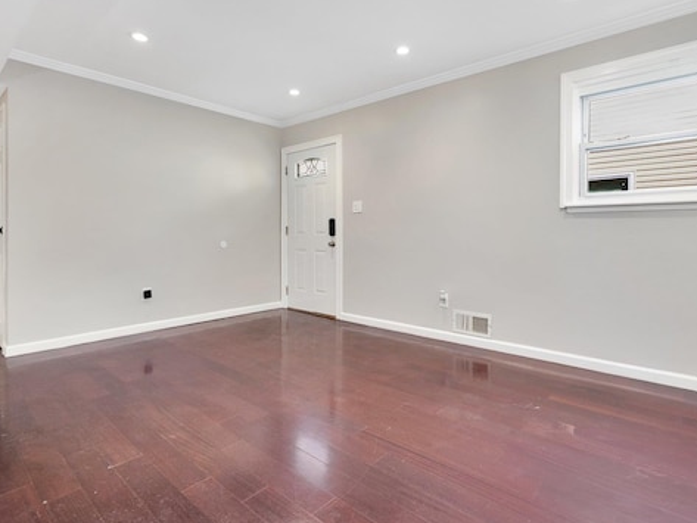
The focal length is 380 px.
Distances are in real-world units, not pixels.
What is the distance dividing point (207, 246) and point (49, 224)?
1522 millimetres

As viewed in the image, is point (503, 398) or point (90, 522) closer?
point (90, 522)

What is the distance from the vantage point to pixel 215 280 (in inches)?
185

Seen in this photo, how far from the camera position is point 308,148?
4.90m

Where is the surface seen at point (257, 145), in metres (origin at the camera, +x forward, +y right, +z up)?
(5.01, -1.21, 1.55)

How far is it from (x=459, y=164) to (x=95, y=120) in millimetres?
3519

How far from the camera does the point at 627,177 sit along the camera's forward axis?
2772 mm

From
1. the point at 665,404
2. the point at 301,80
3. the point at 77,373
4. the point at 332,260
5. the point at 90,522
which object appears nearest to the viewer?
the point at 90,522

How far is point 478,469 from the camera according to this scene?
5.76 ft

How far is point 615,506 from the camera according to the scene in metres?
1.52

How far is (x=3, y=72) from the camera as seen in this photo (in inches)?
124

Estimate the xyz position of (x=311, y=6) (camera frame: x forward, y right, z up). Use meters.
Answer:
(2.51, -0.25, 1.72)

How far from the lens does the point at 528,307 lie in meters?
3.22

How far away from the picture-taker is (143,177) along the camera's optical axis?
4024mm

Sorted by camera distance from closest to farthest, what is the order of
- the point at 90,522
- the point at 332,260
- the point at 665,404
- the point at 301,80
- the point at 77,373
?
the point at 90,522 < the point at 665,404 < the point at 77,373 < the point at 301,80 < the point at 332,260

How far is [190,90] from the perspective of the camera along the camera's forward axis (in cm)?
405

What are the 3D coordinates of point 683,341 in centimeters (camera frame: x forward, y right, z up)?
(258, 228, -54)

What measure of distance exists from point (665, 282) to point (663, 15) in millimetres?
1822

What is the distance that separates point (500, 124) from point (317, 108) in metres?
2.29

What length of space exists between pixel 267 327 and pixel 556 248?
3004mm

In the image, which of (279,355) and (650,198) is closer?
(650,198)

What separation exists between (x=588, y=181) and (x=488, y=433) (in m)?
2.11
